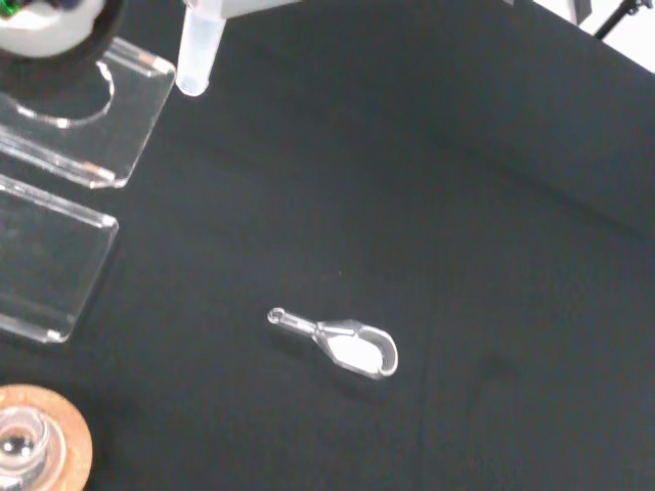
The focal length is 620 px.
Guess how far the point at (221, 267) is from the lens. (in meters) The distance from the camera to the point at (221, 267) is 0.464 m.
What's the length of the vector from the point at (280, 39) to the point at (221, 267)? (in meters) A straight line from the point at (280, 39) to the point at (221, 267) would be 0.257 m long.
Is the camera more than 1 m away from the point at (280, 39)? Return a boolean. False
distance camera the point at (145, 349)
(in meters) From where the picture was taken, the point at (145, 349) is about 0.413 m away.
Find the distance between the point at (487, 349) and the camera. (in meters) The point at (487, 349) has a depth from the camera of 0.546 m.
